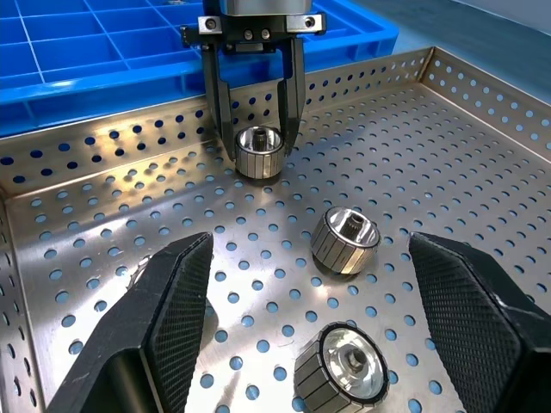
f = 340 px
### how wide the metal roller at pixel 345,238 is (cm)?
3.5

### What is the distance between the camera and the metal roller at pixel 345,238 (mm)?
184

